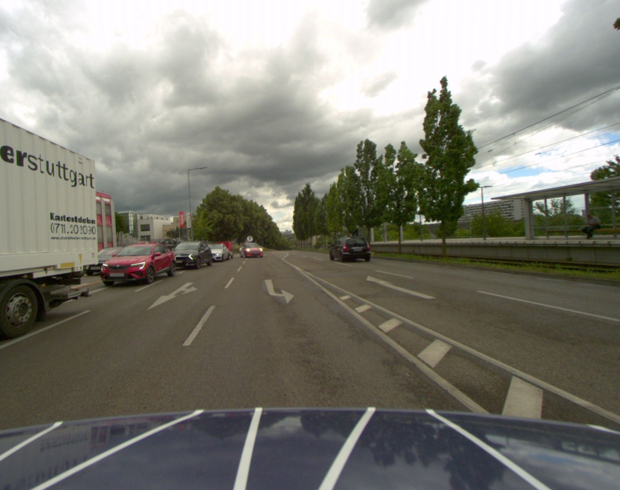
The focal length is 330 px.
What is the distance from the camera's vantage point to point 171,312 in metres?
7.68

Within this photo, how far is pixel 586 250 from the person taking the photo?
18178 millimetres

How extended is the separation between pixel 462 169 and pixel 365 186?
10.8m

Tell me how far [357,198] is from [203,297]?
75.8 ft

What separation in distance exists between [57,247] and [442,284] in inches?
436

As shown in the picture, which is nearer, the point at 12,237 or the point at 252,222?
the point at 12,237

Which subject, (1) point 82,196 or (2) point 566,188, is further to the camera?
(2) point 566,188

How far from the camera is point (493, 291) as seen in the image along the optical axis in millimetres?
10191

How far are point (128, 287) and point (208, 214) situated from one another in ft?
143

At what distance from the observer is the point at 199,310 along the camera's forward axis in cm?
789

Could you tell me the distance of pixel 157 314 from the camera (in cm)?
743

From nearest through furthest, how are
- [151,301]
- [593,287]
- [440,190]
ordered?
[151,301] < [593,287] < [440,190]

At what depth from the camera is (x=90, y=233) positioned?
7.32m

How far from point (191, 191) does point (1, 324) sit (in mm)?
39054

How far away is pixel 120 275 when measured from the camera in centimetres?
1098

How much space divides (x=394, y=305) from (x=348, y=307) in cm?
112

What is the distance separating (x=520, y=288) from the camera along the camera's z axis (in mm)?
10589

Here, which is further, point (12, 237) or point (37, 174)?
point (37, 174)

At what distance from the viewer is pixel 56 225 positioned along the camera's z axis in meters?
6.02

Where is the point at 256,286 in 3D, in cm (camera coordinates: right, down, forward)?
(-204, 151, 1216)

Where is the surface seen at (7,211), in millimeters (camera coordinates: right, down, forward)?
(-4998, -550, 4803)

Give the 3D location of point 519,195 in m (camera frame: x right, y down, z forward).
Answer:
(11.93, -2.87, 21.62)

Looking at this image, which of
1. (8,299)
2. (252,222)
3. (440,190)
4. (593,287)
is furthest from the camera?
(252,222)
